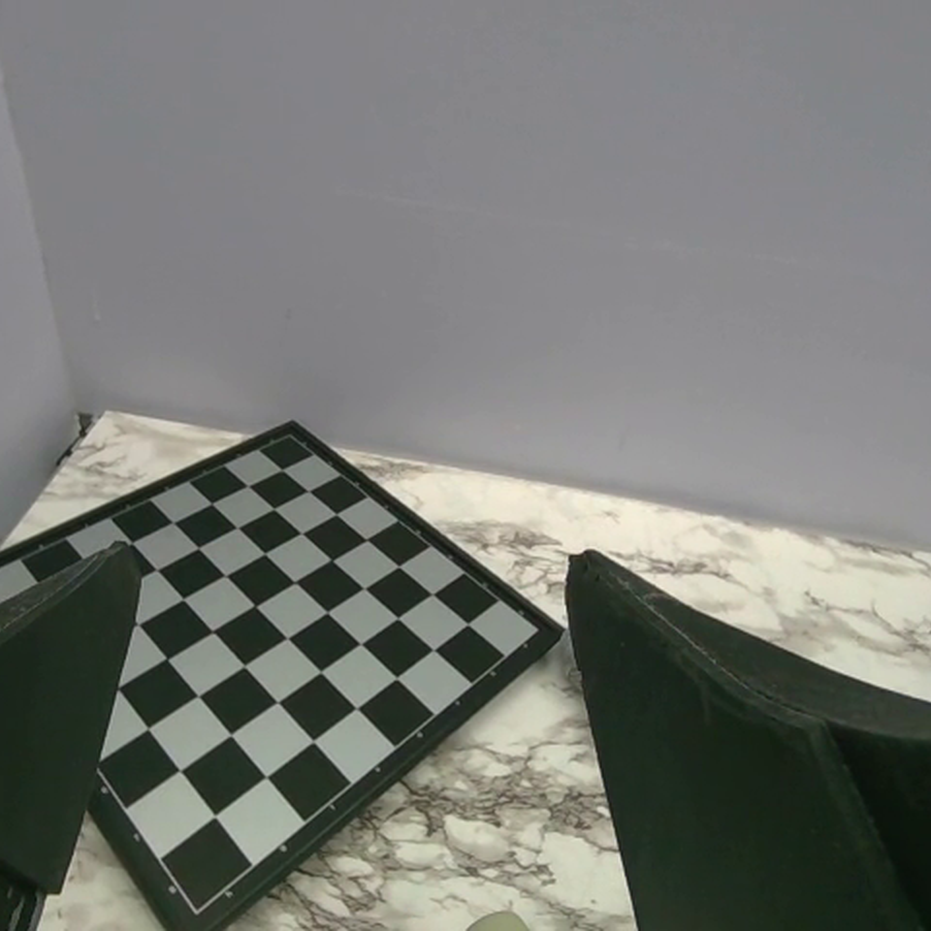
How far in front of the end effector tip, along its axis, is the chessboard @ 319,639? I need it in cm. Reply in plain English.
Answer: Depth-wise, along the approach, the chessboard @ 319,639 lies in front of the fingers by 16.7 cm.
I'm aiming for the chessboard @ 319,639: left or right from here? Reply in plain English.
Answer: With respect to the fingers, the chessboard @ 319,639 is located on the left.
